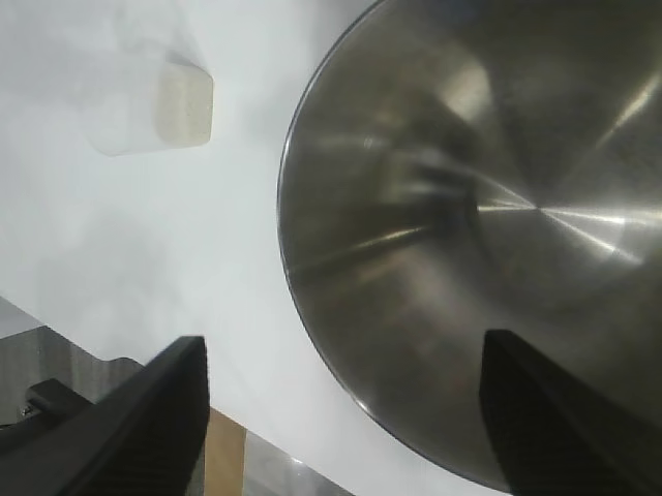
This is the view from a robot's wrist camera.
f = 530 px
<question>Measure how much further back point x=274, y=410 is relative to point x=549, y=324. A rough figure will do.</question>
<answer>0.11 metres</answer>
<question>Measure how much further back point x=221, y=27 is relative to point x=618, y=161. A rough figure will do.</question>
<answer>0.12 metres</answer>
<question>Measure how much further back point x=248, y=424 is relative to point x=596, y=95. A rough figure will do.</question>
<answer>0.15 metres</answer>
